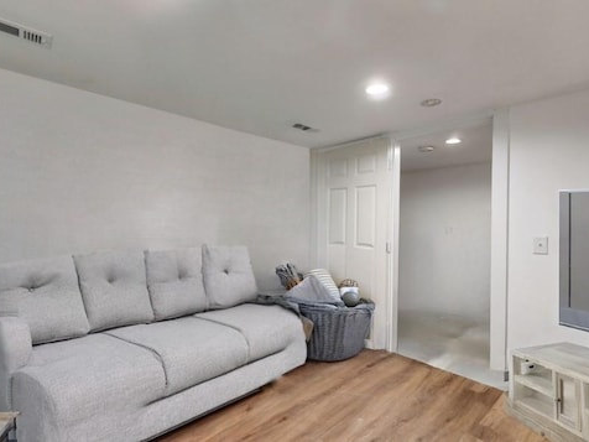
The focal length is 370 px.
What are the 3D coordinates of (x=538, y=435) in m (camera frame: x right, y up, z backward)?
(1.35, -1.18, -1.97)

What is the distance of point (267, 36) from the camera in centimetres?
174

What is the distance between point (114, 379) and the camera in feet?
5.60

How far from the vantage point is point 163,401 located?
6.29 feet

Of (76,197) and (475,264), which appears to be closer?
(76,197)

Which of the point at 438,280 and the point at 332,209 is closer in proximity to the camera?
the point at 332,209

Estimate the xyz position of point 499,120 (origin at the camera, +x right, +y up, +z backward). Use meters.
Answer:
(1.50, 0.74, -2.64)

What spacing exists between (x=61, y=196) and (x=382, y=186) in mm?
2582

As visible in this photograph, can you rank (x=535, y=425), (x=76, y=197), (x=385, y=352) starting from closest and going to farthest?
(x=535, y=425)
(x=76, y=197)
(x=385, y=352)

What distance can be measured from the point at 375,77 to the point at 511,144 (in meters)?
1.18

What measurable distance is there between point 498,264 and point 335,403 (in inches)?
59.3

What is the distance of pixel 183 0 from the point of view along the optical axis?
150 cm

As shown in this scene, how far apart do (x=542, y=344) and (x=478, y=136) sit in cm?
194

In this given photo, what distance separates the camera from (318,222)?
13.3ft

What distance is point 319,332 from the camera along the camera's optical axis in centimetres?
306

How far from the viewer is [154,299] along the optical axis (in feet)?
8.39

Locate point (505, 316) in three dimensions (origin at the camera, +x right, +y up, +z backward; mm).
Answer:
(1507, -679, -2568)

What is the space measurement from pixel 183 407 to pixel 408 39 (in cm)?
221

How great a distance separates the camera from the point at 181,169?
121 inches

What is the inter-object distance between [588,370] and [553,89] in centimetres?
165

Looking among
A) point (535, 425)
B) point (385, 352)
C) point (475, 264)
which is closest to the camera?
point (535, 425)

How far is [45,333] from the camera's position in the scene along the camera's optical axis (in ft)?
6.52

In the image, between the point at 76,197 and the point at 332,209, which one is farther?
the point at 332,209
